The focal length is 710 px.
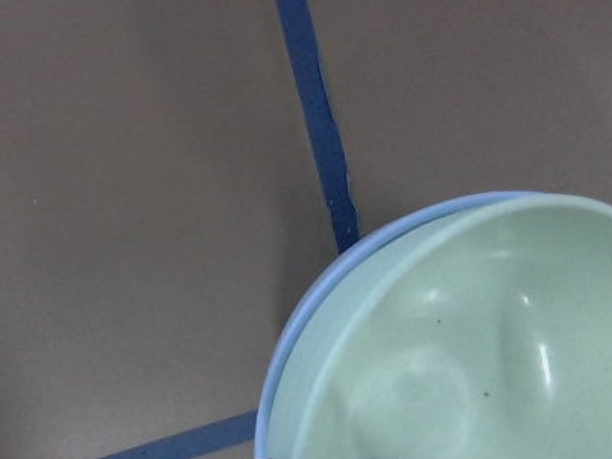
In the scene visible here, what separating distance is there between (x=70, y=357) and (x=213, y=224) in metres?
0.065

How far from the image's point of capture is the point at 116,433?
9.29 inches

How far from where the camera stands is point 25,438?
231 millimetres

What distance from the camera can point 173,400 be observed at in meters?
0.238

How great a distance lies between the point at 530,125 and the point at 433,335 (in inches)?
3.18

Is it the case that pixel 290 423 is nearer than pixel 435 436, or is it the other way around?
pixel 290 423

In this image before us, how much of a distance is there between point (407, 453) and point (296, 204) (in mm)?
91

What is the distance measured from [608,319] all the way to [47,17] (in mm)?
194

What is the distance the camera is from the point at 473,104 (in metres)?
0.245

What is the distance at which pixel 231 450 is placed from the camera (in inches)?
9.57

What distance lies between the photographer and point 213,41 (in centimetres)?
22.8

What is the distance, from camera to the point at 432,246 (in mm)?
186

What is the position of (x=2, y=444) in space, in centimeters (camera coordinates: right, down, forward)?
(-10.2, 7.2, 23.0)

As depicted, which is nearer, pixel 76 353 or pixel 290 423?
pixel 290 423

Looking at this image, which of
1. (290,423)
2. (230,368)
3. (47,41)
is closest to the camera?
(290,423)

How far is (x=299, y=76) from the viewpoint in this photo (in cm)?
23.4

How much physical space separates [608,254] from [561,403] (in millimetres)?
57

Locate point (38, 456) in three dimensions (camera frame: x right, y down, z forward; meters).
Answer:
(-0.090, 0.077, 0.232)

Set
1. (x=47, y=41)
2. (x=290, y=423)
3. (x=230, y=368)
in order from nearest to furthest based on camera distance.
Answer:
(x=290, y=423), (x=47, y=41), (x=230, y=368)

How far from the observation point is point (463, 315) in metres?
0.230

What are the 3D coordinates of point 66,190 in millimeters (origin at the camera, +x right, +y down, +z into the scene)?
(-77, -13, 225)

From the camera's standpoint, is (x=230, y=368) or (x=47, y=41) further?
(x=230, y=368)

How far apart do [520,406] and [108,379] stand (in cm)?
13.7
